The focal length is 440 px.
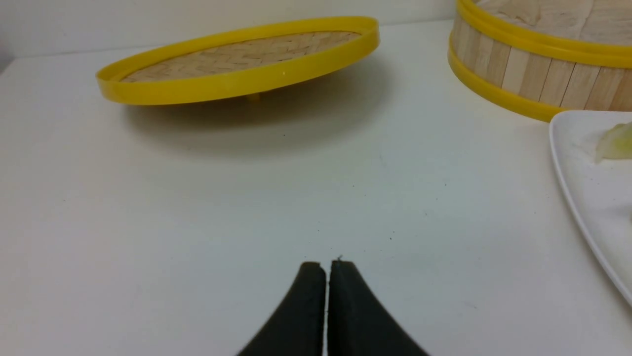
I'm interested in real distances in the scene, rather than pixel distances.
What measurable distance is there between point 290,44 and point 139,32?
185 millimetres

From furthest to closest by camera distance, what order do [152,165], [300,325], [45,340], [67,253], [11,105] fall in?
[11,105] → [152,165] → [67,253] → [45,340] → [300,325]

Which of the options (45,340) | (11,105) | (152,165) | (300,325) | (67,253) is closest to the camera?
(300,325)

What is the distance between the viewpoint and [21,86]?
46.7 cm

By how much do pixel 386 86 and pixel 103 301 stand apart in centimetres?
31.4

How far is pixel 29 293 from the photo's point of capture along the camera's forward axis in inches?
10.73

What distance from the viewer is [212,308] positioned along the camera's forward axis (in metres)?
0.26

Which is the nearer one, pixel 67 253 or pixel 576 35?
pixel 67 253

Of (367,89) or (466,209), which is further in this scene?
(367,89)

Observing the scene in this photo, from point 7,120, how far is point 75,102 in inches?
2.38

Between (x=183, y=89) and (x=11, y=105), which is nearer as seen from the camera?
(x=183, y=89)

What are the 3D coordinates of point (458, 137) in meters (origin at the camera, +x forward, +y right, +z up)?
(0.379, 0.119, 0.039)

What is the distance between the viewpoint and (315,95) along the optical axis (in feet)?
1.44

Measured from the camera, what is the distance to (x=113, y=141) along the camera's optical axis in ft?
1.27

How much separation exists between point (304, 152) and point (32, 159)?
225 mm

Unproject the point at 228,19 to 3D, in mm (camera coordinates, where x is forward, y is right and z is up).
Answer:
(525, -105, 193)

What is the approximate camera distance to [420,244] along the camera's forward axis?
0.29 meters

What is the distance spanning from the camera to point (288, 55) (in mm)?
452

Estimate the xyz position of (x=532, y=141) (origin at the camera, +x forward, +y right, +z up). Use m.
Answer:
(0.374, 0.178, 0.035)

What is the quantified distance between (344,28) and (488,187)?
0.740 ft

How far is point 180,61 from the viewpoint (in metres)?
0.47

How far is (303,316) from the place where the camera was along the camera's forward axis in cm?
8.6

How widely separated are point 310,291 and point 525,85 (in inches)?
14.19
